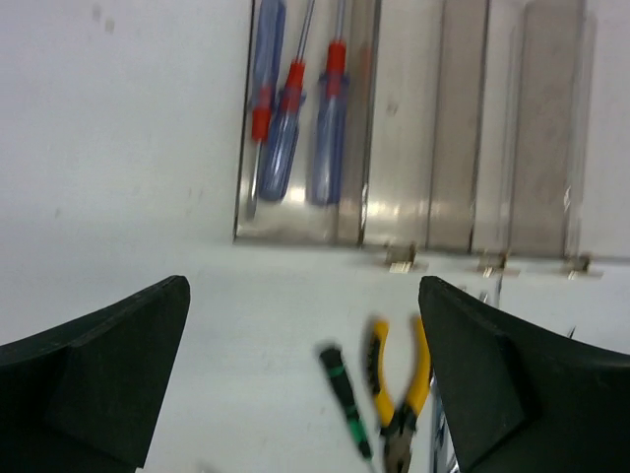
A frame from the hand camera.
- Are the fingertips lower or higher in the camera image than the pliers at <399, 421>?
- higher
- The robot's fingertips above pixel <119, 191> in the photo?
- no
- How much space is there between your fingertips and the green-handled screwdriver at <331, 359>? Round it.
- 15 cm
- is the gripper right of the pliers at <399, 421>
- no
